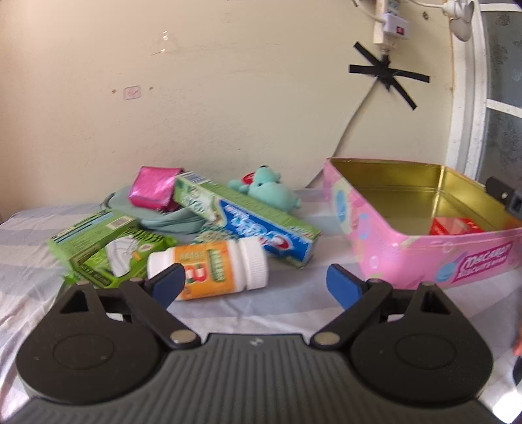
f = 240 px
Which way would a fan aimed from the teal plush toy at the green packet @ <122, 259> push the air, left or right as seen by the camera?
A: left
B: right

A

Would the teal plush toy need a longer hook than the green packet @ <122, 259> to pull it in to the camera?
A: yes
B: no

A

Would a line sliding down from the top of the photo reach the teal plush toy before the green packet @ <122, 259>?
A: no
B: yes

B

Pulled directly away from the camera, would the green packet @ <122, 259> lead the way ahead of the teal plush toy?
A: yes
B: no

B

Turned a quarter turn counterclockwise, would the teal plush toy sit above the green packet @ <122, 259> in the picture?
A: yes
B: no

A

